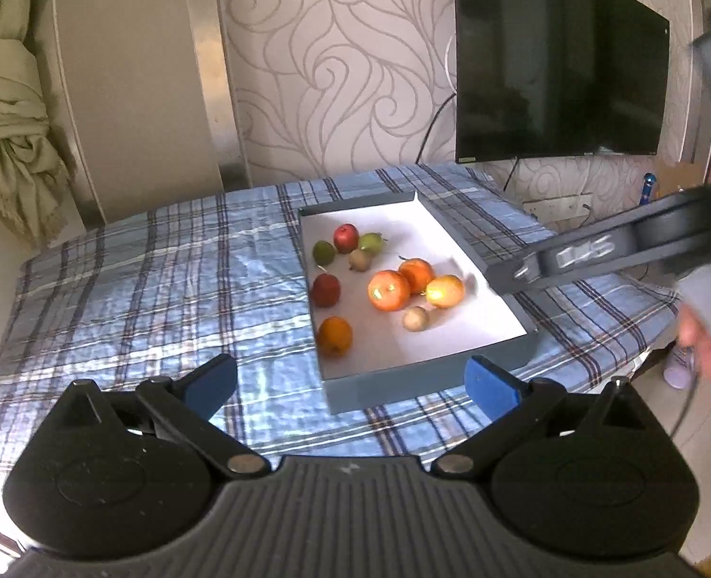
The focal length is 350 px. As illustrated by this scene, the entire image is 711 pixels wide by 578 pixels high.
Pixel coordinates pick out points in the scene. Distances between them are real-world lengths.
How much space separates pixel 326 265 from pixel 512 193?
0.734 metres

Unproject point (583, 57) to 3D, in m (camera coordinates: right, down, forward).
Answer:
(0.595, -0.589, 0.627)

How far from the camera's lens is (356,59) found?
0.624 meters

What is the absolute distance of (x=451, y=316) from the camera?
0.335m

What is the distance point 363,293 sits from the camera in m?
0.377

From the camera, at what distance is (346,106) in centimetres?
68.2

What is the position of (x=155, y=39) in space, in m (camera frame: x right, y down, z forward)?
(-0.365, -0.452, 0.450)

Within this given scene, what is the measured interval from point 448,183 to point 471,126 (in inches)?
8.16

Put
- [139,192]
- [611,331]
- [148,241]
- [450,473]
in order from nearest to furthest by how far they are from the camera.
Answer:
[450,473] → [611,331] → [148,241] → [139,192]

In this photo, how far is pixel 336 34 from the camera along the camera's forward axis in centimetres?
58.2

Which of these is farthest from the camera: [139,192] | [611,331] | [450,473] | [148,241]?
[139,192]

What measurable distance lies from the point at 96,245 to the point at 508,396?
64.2 centimetres

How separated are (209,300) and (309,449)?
232 millimetres

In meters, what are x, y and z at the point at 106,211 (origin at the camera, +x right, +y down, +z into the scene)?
(-0.531, -0.160, 0.610)

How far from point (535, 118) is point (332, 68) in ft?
1.617

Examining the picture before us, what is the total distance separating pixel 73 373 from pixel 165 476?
0.389 m

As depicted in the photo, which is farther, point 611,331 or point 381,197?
point 381,197

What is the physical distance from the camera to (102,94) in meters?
0.472

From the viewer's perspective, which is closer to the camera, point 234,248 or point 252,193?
point 234,248

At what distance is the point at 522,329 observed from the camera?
27.5 cm

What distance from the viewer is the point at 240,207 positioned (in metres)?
0.561

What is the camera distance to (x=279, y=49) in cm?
57.2
